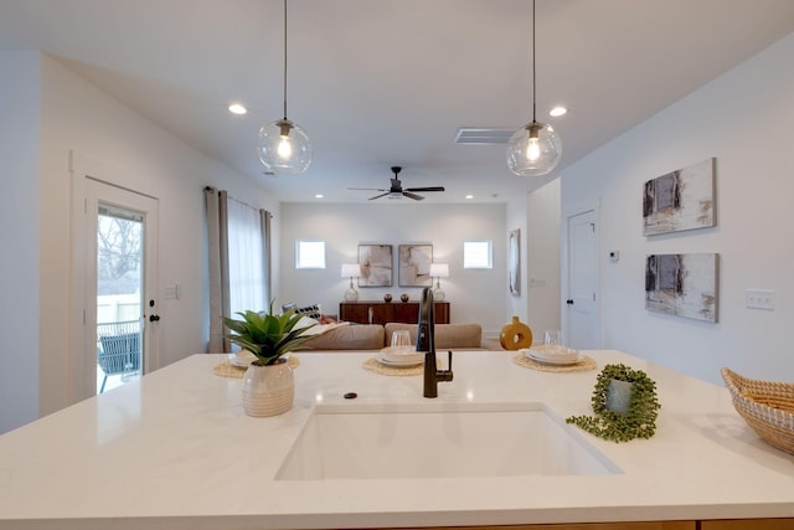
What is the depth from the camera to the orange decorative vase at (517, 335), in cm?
232.4
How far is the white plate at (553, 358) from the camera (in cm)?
144.9
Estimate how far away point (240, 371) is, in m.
1.405
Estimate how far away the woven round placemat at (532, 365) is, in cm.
146.3
